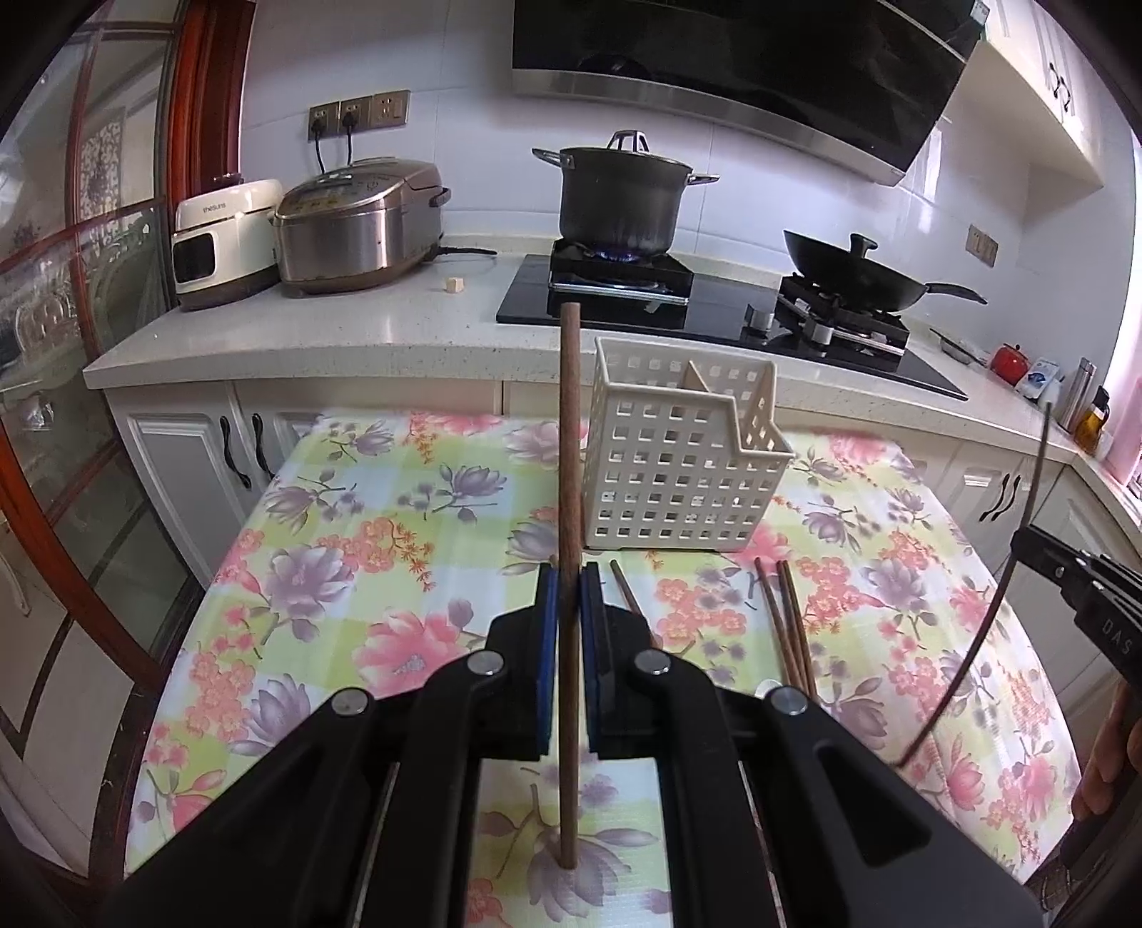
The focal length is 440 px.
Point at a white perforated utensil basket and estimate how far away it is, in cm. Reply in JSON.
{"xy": [684, 468], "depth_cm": 29.9}
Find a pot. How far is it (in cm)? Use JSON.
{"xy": [620, 201], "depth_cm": 54.1}
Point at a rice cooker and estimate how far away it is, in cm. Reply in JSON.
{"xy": [223, 233], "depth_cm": 50.5}
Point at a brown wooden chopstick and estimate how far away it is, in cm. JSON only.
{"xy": [791, 659], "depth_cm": 27.1}
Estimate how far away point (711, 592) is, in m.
0.324
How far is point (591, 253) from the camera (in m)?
0.606
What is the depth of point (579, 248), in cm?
60.9
